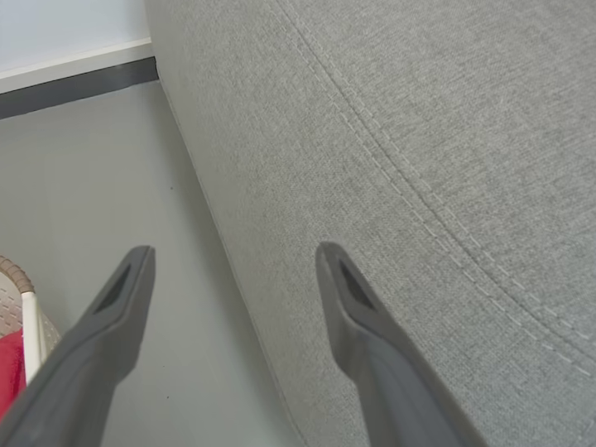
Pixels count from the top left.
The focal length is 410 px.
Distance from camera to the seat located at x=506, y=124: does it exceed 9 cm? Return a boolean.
true

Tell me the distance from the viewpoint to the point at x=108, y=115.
The point at x=108, y=115 has a depth from the camera of 58.5 cm.

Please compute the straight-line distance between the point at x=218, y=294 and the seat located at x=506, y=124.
The straight-line distance between the point at x=218, y=294 and the seat located at x=506, y=124 is 35.8 cm.

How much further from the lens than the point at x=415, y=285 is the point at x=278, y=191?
From the camera, the point at x=278, y=191 is more distant than the point at x=415, y=285 by 5.1 cm.

